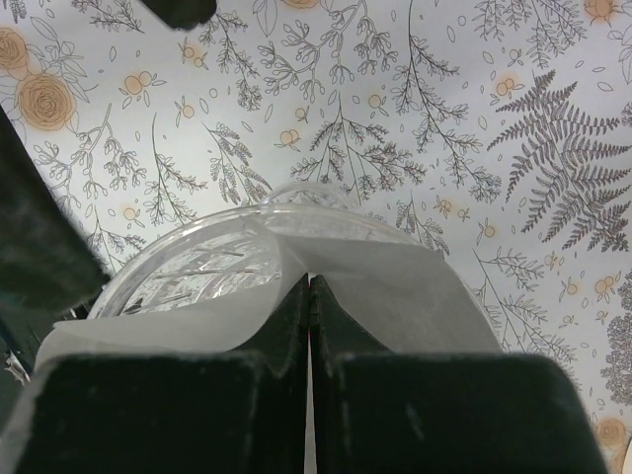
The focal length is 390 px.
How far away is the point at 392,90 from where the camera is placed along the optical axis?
279 millimetres

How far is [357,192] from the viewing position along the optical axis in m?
0.294

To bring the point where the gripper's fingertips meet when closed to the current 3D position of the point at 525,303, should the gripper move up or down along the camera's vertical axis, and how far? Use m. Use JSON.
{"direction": "down", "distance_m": 0.036}

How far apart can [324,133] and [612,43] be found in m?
0.216

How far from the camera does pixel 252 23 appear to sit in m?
0.267

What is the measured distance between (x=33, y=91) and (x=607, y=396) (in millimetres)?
524

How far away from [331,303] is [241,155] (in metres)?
0.201

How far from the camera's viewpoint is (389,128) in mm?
285

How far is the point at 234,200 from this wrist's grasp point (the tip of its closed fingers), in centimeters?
16.2

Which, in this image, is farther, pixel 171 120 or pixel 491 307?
pixel 491 307

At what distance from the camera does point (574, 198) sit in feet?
0.979

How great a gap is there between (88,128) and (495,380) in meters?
0.320

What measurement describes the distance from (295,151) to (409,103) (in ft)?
0.295

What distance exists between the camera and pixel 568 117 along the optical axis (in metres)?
0.285

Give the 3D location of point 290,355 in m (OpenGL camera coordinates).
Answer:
(-0.005, -0.023, -0.075)

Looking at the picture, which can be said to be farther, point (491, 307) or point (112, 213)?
point (491, 307)

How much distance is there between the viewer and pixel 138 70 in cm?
27.2

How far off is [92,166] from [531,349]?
381mm

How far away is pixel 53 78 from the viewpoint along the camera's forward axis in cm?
27.2

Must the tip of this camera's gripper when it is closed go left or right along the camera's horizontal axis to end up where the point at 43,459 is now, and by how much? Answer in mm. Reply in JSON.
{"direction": "left", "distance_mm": 18}

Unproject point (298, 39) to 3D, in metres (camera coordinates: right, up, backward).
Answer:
(-0.011, 0.139, -0.270)

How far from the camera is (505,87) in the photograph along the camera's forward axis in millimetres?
280

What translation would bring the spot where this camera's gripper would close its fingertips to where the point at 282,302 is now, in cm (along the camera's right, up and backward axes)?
(-0.7, -0.1, 3.8)

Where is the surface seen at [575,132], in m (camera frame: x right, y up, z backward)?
(0.196, 0.079, -0.288)
